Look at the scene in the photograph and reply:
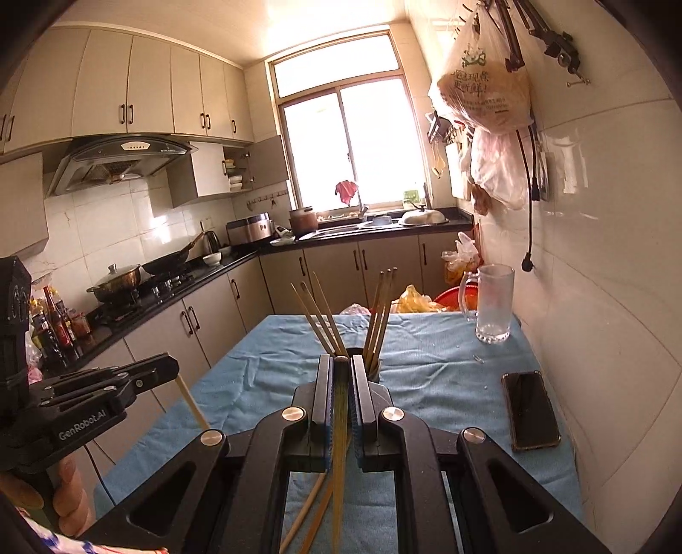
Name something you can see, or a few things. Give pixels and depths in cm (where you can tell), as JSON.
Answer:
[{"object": "glass mug", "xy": [492, 302]}, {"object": "black phone", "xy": [531, 409], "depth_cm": 29.1}, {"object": "cup", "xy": [373, 368]}]

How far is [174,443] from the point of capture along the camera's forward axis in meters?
0.35

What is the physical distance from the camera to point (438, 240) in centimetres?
144.3

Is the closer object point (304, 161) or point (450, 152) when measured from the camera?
point (450, 152)

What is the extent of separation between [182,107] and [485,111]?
176.6 centimetres

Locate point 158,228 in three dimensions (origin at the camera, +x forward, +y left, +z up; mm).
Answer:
(1527, 1279, 475)

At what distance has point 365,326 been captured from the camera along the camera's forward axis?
0.66 metres

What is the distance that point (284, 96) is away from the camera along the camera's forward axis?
187.7 centimetres

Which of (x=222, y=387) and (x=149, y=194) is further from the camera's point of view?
(x=149, y=194)

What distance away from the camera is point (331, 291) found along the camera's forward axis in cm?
177.8

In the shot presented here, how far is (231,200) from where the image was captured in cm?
230.1

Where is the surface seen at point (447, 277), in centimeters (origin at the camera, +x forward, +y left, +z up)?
(131.0, -59.1, 9.3)

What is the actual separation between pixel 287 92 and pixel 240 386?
249.5 cm

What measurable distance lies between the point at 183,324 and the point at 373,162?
6.035ft

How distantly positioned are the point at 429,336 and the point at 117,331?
44.49 inches

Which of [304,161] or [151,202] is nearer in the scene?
[151,202]

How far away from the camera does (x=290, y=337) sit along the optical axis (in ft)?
2.19

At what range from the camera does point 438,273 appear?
151.5 cm
